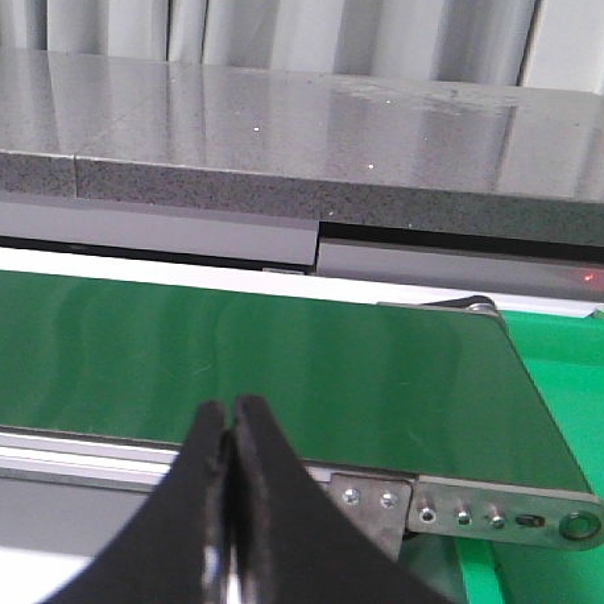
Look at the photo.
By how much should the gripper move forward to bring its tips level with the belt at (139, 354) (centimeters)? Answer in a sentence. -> For the fingertips to be even with the belt at (139, 354), the arm must advance 20.9 centimeters.
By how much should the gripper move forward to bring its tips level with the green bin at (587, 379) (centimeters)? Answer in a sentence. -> For the fingertips to be even with the green bin at (587, 379), the arm must advance 31.7 centimeters.
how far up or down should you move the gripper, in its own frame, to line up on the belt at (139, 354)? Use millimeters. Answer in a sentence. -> For the arm to point straight at the belt at (139, 354), its up/down shift in the tool frame is 91 millimeters down.
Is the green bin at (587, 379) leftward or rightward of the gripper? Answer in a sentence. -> To line up with the green bin at (587, 379), the gripper must shift right.
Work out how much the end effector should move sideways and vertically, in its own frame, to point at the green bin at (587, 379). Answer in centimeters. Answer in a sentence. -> The sideways and vertical offset from the gripper's axis to the green bin at (587, 379) is 25.3 centimeters right and 16.5 centimeters down.
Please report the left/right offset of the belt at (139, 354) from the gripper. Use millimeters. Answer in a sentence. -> I need to move sideways to line up with the belt at (139, 354), and the move is 51 millimeters left.
